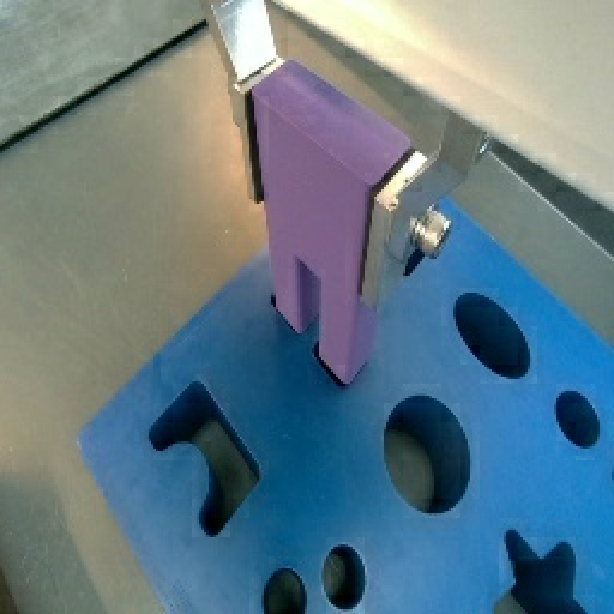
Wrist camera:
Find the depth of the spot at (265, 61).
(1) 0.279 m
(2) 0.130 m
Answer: (2) 0.130 m
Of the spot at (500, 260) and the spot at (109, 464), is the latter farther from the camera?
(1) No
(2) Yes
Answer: (1) No
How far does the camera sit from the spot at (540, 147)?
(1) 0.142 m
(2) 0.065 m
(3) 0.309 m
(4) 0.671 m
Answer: (2) 0.065 m
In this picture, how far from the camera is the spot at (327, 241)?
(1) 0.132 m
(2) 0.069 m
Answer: (1) 0.132 m
